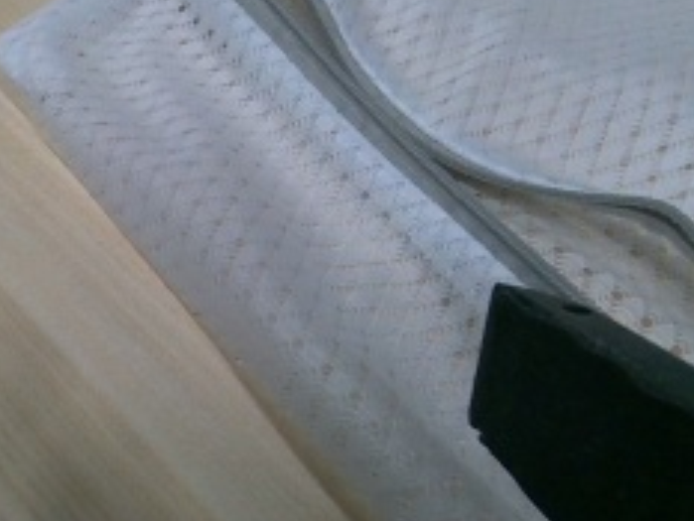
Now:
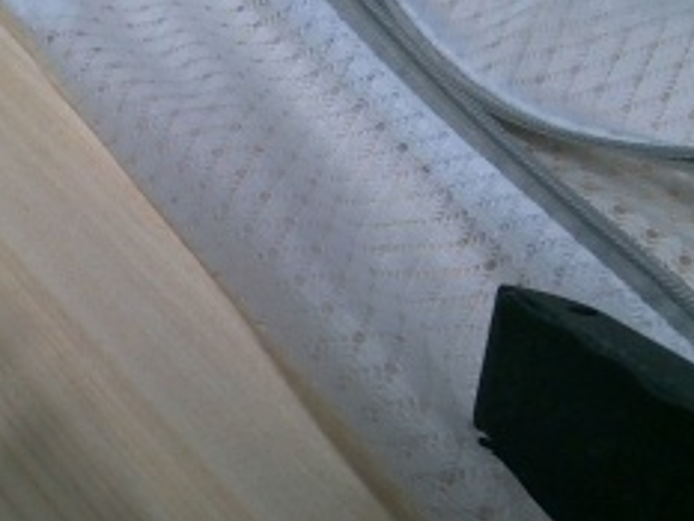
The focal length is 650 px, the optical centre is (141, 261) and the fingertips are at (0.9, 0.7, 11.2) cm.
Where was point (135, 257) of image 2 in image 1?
[122, 300]
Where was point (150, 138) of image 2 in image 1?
[135, 190]
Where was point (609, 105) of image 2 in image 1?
[549, 154]
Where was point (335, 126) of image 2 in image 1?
[303, 177]
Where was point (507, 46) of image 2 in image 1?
[457, 102]
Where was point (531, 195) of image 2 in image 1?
[479, 237]
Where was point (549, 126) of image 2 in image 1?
[494, 174]
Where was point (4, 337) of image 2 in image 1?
[2, 376]
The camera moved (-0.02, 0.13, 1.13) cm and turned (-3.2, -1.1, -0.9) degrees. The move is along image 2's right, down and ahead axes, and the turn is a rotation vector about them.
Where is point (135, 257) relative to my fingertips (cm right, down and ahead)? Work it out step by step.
In image 1: (122, 300)
Lens distortion: small
Without the rotation = (122, 300) rotated by (3.2, 1.1, 0.9) degrees = (134, 263)
Shift in y = 263 - 257 = 6 px, too small to triangulate
Depth by eye ≈ 12.5 cm
Right of the camera = (x - centre x) · depth / focal length = (135 - 141) · 12.5 / 650 = -0.1 cm
Down from the camera = (y - centre y) · depth / focal length = (257 - 261) · 12.5 / 650 = -0.1 cm
Offset = (right, down, depth) - fingertips = (-0.1, -0.1, 12.5) - (0.9, 0.7, 11.2) = (-1.0, -0.8, 1.3) cm
Would the fingertips close on that exact spot? maybe
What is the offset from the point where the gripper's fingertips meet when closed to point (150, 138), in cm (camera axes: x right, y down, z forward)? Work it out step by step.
In image 1: (135, 190)
Lens distortion: small
Without the rotation = (135, 190) rotated by (3.2, 1.1, 0.9) degrees = (149, 153)
Shift in y = 153 - 138 = 15 px
Pixels from centre = 153 - 261 = -108 px
Depth = (focal length · move down - pixels from centre · move ahead) / shift = (650 · 0.13 - (-108) · 1.13) / 15 = (84.5 - (-122.04)) / 15 = 206.54 / 15 = 13.8 cm
Right of the camera = (x - centre x) · depth / focal length = (150 - 141) · 13.8 / 650 = 0.2 cm
Down from the camera = (y - centre y) · depth / focal length = (138 - 261) · 13.8 / 650 = -2.6 cm
Offset = (right, down, depth) - fingertips = (0.2, -2.6, 13.8) - (0.9, 0.7, 11.2) = (-0.7, -3.3, 2.6) cm
Would the fingertips close on that exact spot? no
